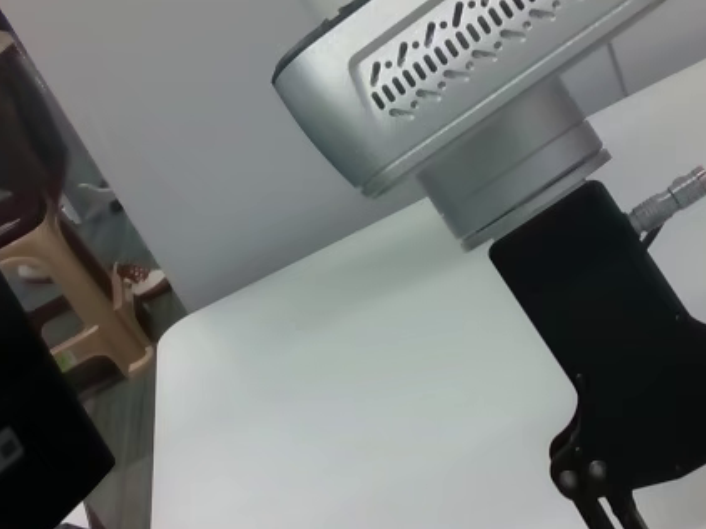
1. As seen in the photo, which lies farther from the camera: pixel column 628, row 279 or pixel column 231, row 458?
Pixel column 231, row 458
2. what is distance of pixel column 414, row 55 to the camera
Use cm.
27.7 cm
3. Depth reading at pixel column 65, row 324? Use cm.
257.6 cm
